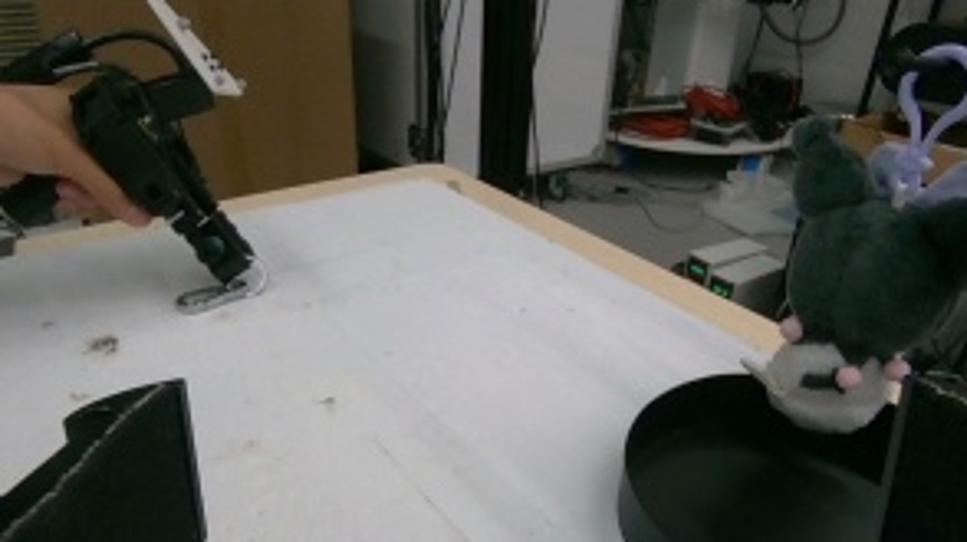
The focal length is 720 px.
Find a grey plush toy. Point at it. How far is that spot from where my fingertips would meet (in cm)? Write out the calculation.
Where the fingertips would meet: at (517, 418), depth ≈ 11.2 cm
Grey plush toy: at (899, 251), depth ≈ 26.2 cm
Forward = object depth - fingertip depth = 26.2 - 11.2 = 15.0 cm
Right of the fingertips ≈ 15.3 cm
Down from the fingertips ≈ -5.3 cm
Straight-line distance = √(forward² + right² + down²) = √(15.0² + 15.3² + (-5.3)²) = 22.1 cm
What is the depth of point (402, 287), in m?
0.51
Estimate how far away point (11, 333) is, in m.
0.45
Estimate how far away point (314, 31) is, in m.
1.89
